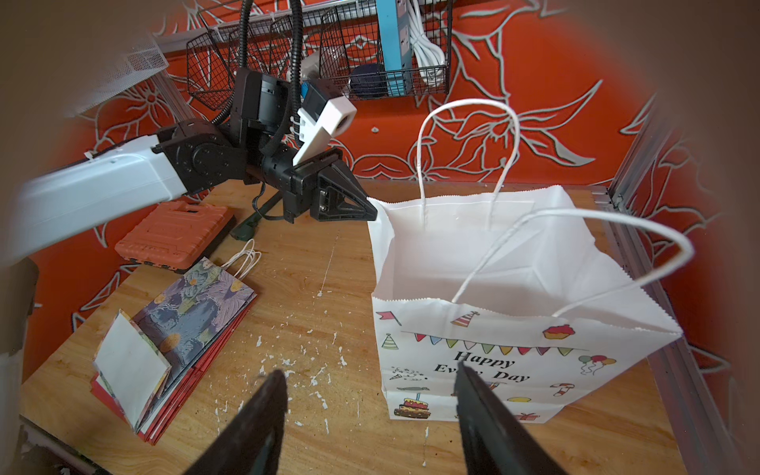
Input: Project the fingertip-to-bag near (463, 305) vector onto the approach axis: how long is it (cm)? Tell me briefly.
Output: That'd be 7.4 cm.
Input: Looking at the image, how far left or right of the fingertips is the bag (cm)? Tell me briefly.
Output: It comes to 5.9 cm right.
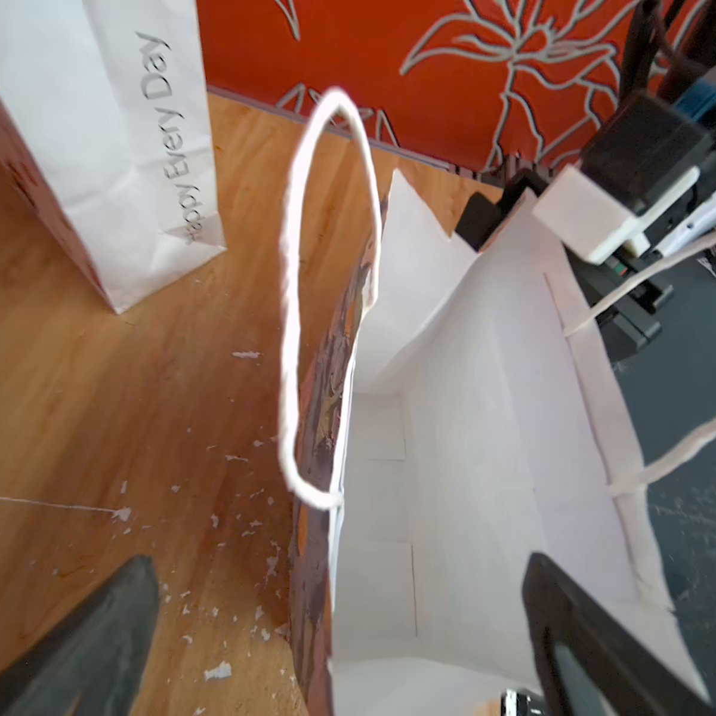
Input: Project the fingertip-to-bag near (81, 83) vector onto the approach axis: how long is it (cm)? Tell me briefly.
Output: That'd be 24.7 cm.
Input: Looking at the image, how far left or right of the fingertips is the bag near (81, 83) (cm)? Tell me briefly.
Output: It comes to 16.8 cm left.
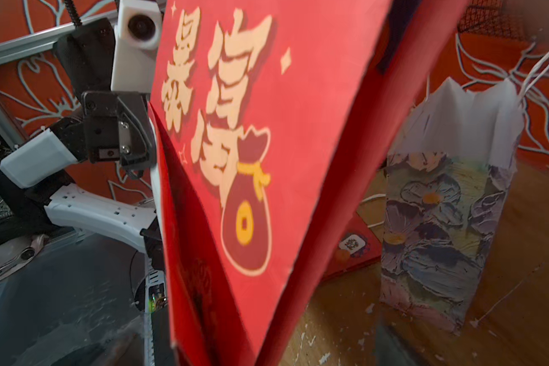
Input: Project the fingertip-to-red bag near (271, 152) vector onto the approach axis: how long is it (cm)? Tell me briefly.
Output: That'd be 1.3 cm.
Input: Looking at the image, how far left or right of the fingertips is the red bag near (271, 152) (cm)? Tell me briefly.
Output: It comes to 0.3 cm right.
